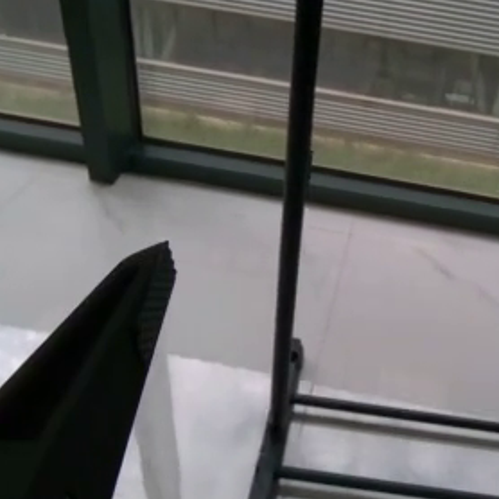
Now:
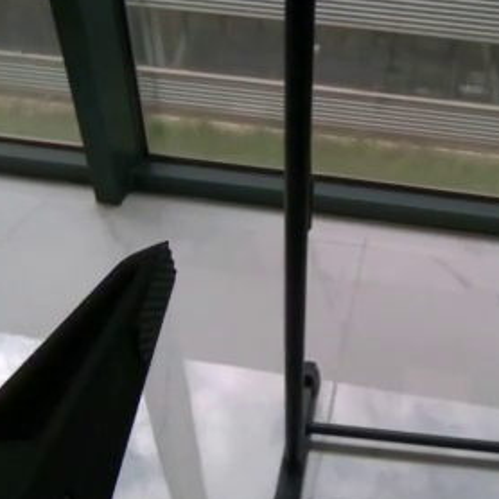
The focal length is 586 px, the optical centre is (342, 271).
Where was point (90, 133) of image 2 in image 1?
[88, 115]
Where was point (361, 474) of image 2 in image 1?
[343, 445]
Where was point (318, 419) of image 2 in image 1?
[302, 391]
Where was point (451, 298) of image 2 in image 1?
[432, 289]
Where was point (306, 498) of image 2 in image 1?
[287, 462]
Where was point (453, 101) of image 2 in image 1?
[439, 108]
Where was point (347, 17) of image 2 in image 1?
[340, 19]
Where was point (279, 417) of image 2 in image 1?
[265, 389]
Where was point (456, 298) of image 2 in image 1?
[437, 289]
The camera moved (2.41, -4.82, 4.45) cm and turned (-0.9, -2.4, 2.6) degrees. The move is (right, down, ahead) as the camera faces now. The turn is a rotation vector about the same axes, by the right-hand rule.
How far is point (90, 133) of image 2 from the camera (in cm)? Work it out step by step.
Same point in image 1: (88, 115)
Lens distortion: small
With the camera's turn undone = (88, 115) rotated by (0.9, 2.4, -2.6) degrees = (109, 119)
Parallax in x = 109 - 90 = 19 px
Pixels from centre = 109 - 342 = -233 px
Depth = (focal length * move right - pixels from centre * move ahead) / parallax = (586 * 2.41 - (-233) * 4.45) / 19 = (1412.26 - (-1036.85)) / 19 = 2449.11 / 19 = 128.9 cm
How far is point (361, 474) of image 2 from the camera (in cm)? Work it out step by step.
Same point in image 1: (343, 445)
Lens distortion: small
With the camera's turn undone = (343, 445) rotated by (0.9, 2.4, -2.6) degrees = (375, 434)
Parallax in y = 434 - 474 = -40 px
Pixels from centre = 434 - 271 = 163 px
Depth = (focal length * move down - pixels from centre * move ahead) / parallax = (586 * (-4.82) - 163 * 4.45) / (-40) = (-2824.52 - 725.35) / (-40) = -3549.87 / (-40) = 88.7 cm
